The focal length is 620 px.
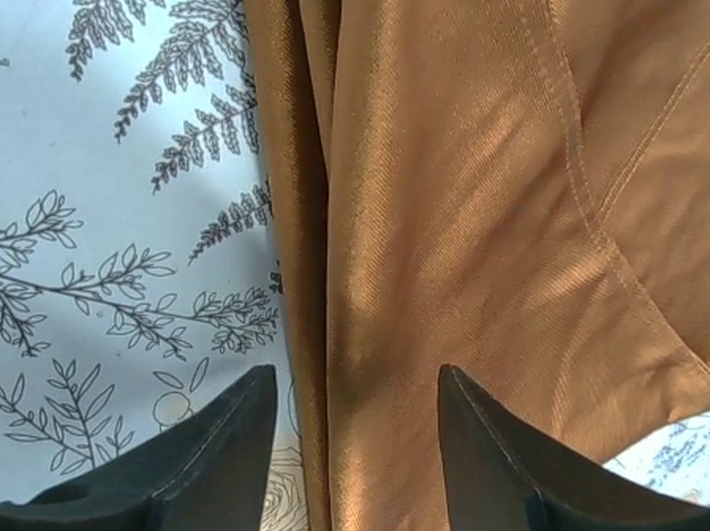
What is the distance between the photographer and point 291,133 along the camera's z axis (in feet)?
0.436

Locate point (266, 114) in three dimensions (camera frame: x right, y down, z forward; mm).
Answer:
(-18, -31, 131)

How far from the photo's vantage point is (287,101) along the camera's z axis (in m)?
0.130

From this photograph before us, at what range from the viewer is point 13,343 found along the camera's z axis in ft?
0.414

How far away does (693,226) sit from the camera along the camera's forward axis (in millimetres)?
236

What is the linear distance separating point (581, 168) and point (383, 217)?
7.8 centimetres

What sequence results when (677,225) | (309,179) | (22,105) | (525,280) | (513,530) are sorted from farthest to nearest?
(677,225) → (525,280) → (309,179) → (22,105) → (513,530)

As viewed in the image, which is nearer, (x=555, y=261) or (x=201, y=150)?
(x=201, y=150)

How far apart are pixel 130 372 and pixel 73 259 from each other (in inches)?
1.19

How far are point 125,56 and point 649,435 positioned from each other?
0.253m

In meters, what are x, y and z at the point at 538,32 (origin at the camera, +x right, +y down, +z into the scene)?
(0.037, -0.047, 0.128)

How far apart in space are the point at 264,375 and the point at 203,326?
22 millimetres

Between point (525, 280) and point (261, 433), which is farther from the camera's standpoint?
point (525, 280)

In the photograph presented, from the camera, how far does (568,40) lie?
0.138m

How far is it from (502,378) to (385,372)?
63 millimetres

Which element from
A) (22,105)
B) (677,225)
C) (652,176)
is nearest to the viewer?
(22,105)

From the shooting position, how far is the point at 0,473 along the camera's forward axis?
135mm

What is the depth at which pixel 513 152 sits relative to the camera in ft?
0.469

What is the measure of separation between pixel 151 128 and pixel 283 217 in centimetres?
3.3

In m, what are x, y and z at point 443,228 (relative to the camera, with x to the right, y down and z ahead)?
(0.020, -0.008, 0.141)

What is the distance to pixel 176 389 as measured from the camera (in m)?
0.149

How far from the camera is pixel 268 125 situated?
13.2cm
